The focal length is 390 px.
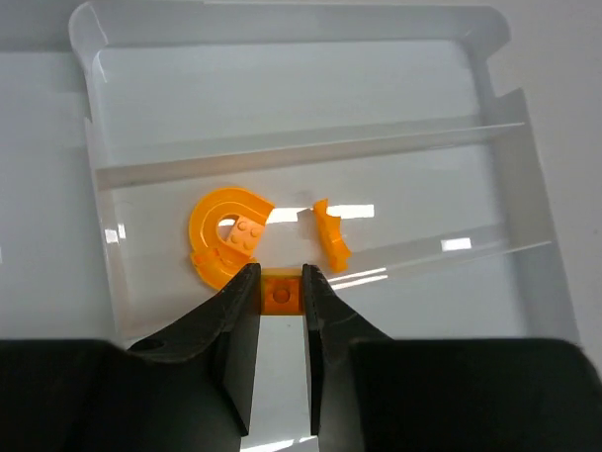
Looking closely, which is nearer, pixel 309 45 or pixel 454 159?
pixel 309 45

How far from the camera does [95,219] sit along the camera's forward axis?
205 mm

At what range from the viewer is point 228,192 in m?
0.216

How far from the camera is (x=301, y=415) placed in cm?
22.2

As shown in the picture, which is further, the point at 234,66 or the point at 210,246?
the point at 234,66

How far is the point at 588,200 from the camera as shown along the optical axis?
303mm

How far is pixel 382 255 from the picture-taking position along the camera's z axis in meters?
0.246

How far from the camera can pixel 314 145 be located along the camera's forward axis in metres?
0.228

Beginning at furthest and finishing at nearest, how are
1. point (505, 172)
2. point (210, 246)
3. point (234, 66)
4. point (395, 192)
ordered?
1. point (505, 172)
2. point (395, 192)
3. point (234, 66)
4. point (210, 246)

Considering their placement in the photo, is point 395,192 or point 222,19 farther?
point 395,192

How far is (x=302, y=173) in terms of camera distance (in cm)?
23.8

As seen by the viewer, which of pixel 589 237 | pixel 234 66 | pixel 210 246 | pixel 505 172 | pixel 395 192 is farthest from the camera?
pixel 589 237

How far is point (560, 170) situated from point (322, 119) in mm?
198

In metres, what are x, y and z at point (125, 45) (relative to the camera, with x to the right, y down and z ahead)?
(-0.098, -0.101, 0.216)

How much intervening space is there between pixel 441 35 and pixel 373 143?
3.99 inches

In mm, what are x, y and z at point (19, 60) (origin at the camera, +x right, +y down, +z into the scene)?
(-149, -87, 204)

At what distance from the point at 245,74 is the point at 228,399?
0.204 meters

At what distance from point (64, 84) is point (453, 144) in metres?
0.243

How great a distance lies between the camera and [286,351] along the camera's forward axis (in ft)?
0.733

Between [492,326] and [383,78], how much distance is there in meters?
0.186

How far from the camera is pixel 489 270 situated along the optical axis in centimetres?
26.8

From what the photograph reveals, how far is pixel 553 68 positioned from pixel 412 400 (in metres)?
0.367

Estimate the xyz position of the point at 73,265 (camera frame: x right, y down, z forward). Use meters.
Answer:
(-0.118, 0.021, 0.200)
